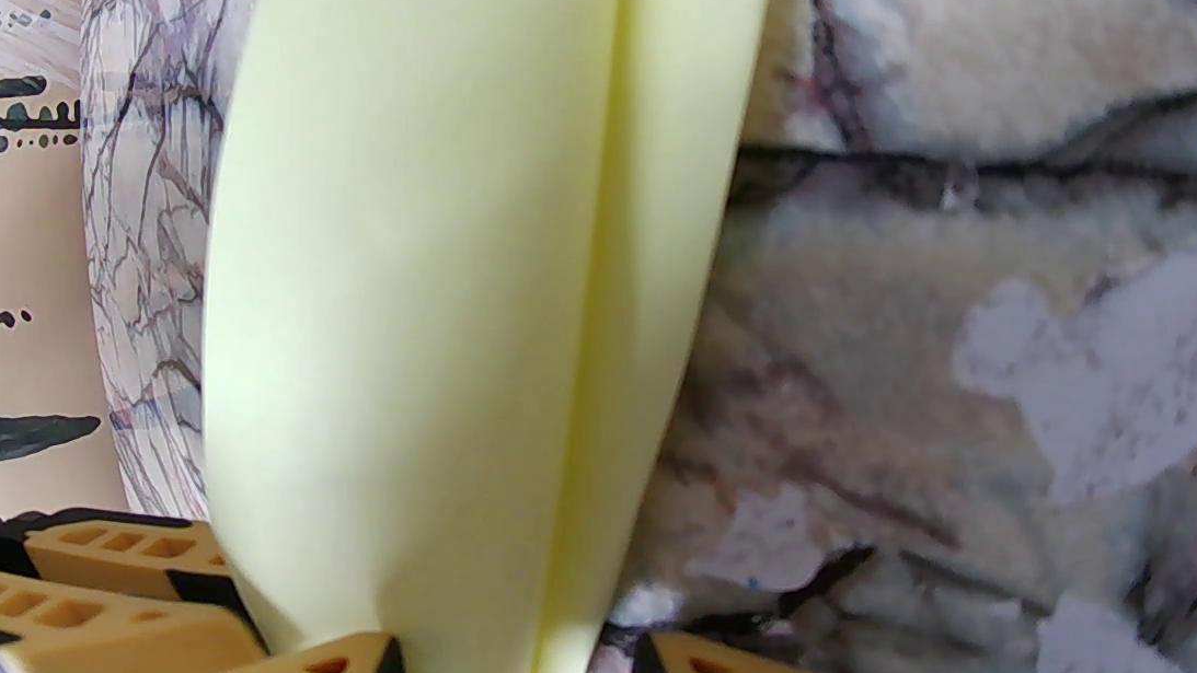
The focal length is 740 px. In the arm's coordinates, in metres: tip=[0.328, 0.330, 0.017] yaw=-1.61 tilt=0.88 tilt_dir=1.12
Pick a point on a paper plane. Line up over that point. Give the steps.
Paper plane: pixel (439, 225)
Going straight down, the gripper lands at: (596, 581)
Offset right in the image: about -0.003 m
Offset up in the image: about 0.053 m
Image right, in the arm's axes = (cos(yaw), sin(yaw)) = (cos(-1.61), sin(-1.61)) = (-0.039, -0.999)
Image up, in the arm's axes = (-sin(yaw), cos(yaw)) = (0.999, -0.039)
Move = offset right * image right + offset up * image up = -0.003 * (-0.039, -0.999) + 0.053 * (0.999, -0.039) = (0.053, 0.001) m
Goal = tip + move = (0.328, 0.330) + (0.053, 0.001) = (0.381, 0.331) m
Distance to move = sqrt(0.053^2 + 0.001^2) = 0.053 m
Lined up before moving (within 0.02 m)? 0.053 >= 0.02, so no
